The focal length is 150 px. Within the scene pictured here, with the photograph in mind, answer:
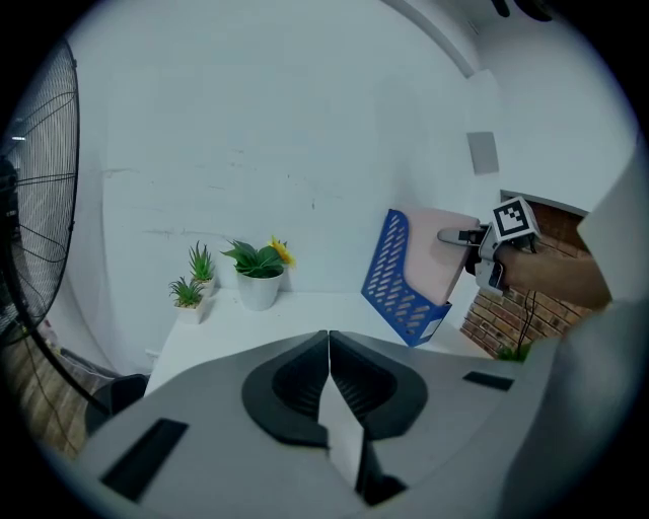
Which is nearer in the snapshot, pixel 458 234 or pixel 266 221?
pixel 458 234

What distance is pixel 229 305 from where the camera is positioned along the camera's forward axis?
0.312 metres

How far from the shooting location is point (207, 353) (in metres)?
0.190

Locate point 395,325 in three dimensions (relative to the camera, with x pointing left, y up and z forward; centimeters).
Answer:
(-19.4, -18.8, 37.5)

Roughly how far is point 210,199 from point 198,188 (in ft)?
0.133

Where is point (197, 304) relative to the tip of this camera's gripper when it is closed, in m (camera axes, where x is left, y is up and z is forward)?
(0.243, -0.035, 0.118)

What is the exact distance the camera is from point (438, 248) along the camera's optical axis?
0.999 feet

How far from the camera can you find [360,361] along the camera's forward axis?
0.072 metres

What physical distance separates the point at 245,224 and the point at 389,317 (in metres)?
0.457

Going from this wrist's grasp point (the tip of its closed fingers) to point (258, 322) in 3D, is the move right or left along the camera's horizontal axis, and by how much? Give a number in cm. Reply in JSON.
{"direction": "left", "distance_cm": 14.9}

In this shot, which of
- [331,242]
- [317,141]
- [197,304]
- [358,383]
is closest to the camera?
[358,383]

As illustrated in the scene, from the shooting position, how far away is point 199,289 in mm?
246

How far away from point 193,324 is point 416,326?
48.6 cm

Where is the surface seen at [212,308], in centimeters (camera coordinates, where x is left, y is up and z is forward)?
(24.7, -11.4, 28.3)

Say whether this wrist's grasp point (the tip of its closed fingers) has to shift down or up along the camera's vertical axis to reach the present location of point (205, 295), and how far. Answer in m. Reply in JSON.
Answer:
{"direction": "down", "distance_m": 0.028}

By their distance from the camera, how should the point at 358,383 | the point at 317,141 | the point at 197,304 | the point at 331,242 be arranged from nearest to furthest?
1. the point at 358,383
2. the point at 197,304
3. the point at 317,141
4. the point at 331,242

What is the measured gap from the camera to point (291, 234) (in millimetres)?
389

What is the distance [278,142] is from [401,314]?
529mm

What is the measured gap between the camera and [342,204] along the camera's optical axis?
407 mm

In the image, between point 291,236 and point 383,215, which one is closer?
point 291,236

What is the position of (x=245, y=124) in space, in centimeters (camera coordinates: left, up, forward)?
(18.0, 30.3, 26.0)

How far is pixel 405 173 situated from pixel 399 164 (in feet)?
0.130

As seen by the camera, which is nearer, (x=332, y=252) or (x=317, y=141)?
(x=317, y=141)

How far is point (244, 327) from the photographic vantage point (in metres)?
0.269

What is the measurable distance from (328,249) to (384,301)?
0.230 metres

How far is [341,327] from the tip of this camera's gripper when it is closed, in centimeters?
26.2

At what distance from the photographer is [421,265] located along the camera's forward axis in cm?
34.1
